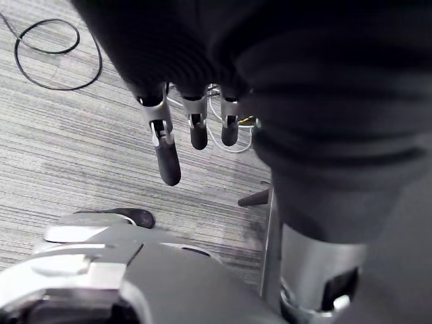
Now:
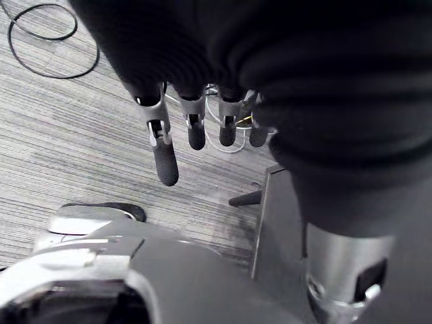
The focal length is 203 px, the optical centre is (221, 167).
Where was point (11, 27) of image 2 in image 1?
[17, 44]
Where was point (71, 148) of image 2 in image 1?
[79, 156]
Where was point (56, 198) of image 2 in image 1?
[67, 207]
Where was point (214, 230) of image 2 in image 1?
[224, 232]
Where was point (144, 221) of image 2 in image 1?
[153, 225]
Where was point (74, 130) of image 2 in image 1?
[81, 139]
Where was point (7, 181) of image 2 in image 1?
[20, 192]
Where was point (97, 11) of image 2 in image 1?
on the gripper
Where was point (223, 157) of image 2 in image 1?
[230, 157]
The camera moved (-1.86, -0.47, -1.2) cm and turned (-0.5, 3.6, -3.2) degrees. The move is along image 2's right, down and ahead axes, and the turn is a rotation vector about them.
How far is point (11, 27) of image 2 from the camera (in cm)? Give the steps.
Match in image 1: (17, 44)
Lens distortion: too large to triangulate
Depth ≈ 50.1 cm
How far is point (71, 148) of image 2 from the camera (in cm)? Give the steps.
Match in image 1: (79, 156)
Lens distortion: small
Without the rotation = (79, 156) rotated by (0.5, -3.6, 3.2) degrees = (60, 145)
Parallax in x = 60 − 71 = -11 px
Pixels from centre = 60 − 221 = -161 px
Depth = (focal length × move right − pixels from centre × move ahead) / parallax = (203 × (-1.86) − (-161) × (-1.2)) / (-11) = (-377.58 − 193.2) / (-11) = -570.78 / (-11) = 51.9 cm
